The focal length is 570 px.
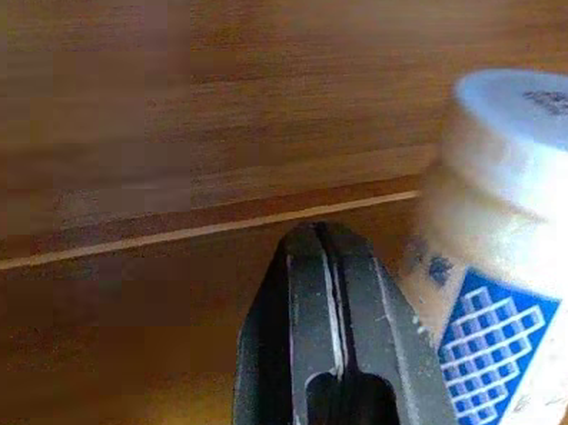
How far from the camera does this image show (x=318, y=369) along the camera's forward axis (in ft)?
0.224

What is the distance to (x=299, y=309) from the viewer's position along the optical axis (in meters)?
0.076

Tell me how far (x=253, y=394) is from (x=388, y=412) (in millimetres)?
16

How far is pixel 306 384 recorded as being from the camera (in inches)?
2.63

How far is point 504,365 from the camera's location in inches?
4.94

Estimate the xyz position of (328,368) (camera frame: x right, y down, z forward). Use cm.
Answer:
(0.5, 1.9, 6.9)

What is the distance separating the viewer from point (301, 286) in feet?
0.261

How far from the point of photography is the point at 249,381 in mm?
71

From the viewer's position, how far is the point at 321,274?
82 millimetres

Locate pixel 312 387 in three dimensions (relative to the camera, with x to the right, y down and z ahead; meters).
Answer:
(0.003, 0.021, 0.068)

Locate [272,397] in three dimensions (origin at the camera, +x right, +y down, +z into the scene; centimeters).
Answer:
(-0.1, 2.2, 6.7)

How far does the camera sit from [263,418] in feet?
0.216

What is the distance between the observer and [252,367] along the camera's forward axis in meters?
0.073
